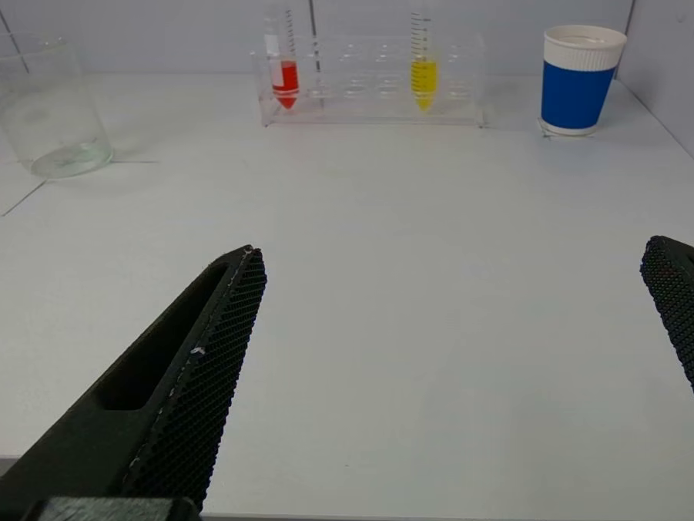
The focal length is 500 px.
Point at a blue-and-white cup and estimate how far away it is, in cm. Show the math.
Pixel: (584, 46)
Opposite edges: (581, 135), (586, 25)
Apparent span = √((586 - 581)² + (135 - 25)²) = 110 px
Real span ≈ 11.0 cm
Distance = focal length · real span / apparent span = 500 · 11.0 / 110 = 50.0 cm
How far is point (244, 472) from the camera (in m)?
0.228
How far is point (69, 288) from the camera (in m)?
0.328
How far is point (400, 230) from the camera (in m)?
0.383
